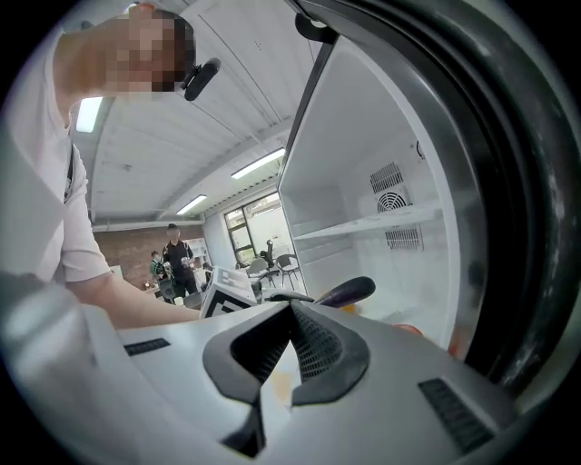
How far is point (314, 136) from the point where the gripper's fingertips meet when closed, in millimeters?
220

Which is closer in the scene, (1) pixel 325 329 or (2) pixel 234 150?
(1) pixel 325 329

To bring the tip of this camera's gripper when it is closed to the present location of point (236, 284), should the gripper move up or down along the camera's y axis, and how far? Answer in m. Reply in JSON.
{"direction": "down", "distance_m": 0.022}

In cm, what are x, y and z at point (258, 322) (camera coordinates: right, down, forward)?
(-1.9, 5.2, 7.1)

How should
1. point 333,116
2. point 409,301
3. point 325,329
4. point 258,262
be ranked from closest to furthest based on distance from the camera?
point 325,329
point 333,116
point 409,301
point 258,262

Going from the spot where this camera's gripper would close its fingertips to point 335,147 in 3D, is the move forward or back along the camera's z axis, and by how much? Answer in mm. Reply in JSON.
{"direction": "forward", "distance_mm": 116}

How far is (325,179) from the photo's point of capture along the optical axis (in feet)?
1.22

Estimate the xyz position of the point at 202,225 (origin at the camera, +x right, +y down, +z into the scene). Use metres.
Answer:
(-2.727, -0.228, 3.794)

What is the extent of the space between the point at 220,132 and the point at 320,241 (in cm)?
228.6

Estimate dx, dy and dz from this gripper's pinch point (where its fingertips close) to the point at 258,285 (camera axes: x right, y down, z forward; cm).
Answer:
(-5.1, 3.9, 12.1)

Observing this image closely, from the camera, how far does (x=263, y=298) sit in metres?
0.23

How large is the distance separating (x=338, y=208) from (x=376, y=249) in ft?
0.57

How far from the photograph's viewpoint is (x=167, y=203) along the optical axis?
2703 mm

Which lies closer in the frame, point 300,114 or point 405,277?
point 300,114

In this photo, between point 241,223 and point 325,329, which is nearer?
point 325,329

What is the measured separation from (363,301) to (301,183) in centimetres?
39.6

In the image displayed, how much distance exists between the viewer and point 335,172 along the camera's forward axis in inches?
13.36

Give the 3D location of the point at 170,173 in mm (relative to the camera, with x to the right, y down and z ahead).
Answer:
(-2284, -1115, 1966)

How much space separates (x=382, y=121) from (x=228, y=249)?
4.02 meters

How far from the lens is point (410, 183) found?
0.695 feet

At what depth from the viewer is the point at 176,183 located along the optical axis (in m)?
2.32

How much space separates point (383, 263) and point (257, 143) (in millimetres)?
2448

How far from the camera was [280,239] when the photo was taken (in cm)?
350.4

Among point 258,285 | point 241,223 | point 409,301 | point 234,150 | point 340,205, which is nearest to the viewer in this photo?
point 258,285

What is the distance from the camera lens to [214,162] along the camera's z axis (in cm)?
224.5

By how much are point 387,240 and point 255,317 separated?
356 mm

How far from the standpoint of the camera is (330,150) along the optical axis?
231 mm
